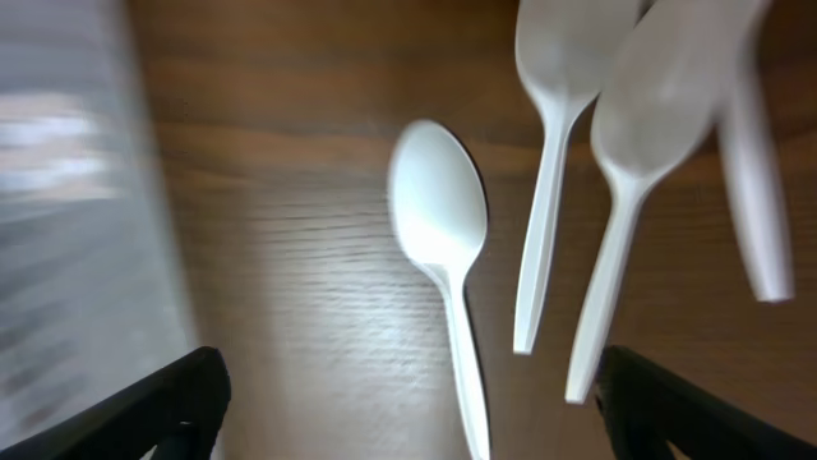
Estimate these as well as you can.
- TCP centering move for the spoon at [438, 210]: right: 1.3 cm / up: 0.8 cm
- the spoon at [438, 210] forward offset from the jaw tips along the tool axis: 8.5 cm
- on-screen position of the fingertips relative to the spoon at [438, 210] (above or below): below
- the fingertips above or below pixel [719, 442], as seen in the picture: above
